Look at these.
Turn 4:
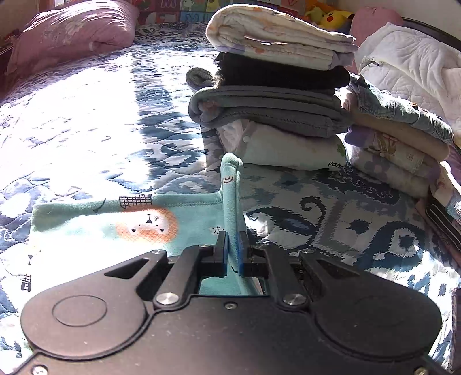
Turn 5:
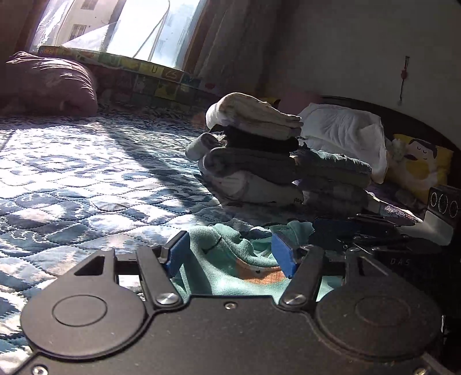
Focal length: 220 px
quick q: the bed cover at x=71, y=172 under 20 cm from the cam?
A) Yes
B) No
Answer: B)
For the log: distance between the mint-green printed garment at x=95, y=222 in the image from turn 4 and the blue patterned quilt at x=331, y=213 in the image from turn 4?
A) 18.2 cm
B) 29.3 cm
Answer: B)
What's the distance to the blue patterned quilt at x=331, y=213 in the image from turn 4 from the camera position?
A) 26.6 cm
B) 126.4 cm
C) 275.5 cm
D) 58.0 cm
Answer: A)
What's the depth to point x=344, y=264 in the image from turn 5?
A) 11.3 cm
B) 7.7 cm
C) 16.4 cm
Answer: B)
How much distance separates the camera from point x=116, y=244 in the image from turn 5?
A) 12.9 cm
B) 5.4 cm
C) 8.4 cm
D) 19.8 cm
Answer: D)
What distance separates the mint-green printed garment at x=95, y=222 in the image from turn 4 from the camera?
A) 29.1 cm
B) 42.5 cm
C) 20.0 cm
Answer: C)
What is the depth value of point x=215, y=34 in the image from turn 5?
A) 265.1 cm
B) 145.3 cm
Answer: B)
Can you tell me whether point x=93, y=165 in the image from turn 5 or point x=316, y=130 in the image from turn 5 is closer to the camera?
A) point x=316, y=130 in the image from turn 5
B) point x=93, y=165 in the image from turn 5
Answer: B)
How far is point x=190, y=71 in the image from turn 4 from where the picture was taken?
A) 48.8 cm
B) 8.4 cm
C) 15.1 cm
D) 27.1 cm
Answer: D)
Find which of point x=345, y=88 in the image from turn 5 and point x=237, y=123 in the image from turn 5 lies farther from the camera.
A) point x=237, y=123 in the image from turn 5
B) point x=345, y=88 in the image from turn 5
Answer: B)
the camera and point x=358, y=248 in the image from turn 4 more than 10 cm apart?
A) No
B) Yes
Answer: B)
